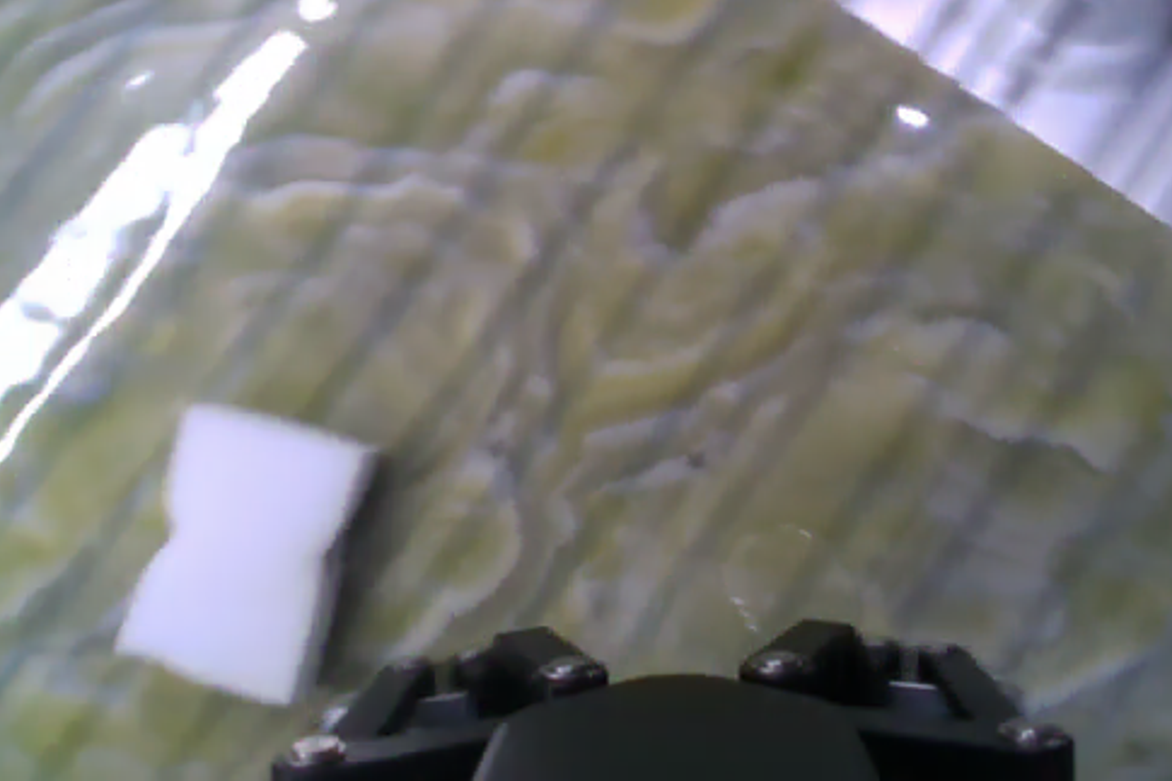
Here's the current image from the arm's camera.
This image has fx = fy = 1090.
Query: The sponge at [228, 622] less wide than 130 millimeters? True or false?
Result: True
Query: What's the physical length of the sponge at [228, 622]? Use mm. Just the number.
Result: 103
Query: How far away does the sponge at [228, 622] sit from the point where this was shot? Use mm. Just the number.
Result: 414
